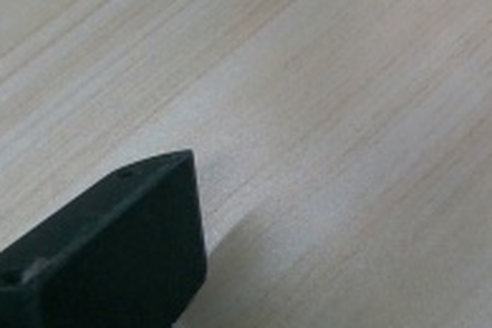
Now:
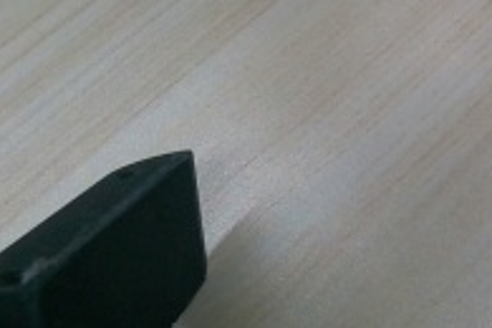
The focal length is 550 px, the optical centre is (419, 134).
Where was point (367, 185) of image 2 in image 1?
[368, 204]
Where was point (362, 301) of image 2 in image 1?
[361, 324]
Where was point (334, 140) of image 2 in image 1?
[335, 157]
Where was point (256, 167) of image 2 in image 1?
[255, 185]
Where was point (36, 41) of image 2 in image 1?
[35, 53]
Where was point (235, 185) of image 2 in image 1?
[235, 203]
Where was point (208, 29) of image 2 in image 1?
[208, 41]
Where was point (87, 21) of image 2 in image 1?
[86, 33]
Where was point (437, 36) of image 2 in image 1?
[441, 51]
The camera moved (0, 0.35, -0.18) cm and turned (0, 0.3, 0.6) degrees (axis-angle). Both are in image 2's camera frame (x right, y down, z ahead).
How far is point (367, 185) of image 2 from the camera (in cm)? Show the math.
Same point in image 1: (368, 204)
Lens distortion: small
Without the rotation = (368, 204) rotated by (0, -0.3, -0.6) degrees = (366, 205)
Parallax in y = 205 - 185 = 20 px
Pixels from centre = 205 - 134 = 71 px
Depth = (focal length × move down - pixels from centre × move ahead) / parallax = (550 × 0.35 - 71 × (-0.18)) / 20 = (192.5 - (-12.78)) / 20 = 205.28 / 20 = 10.3 cm
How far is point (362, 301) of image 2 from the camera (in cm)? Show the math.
Same point in image 1: (361, 324)
Lens distortion: small
Without the rotation = (361, 324) rotated by (0, -0.3, -0.6) degrees = (360, 325)
Parallax in y = 325 - 301 = 24 px
Pixels from centre = 325 - 134 = 191 px
Depth = (focal length × move down - pixels from centre × move ahead) / parallax = (550 × 0.35 - 191 × (-0.18)) / 24 = (192.5 - (-34.38)) / 24 = 226.88 / 24 = 9.5 cm
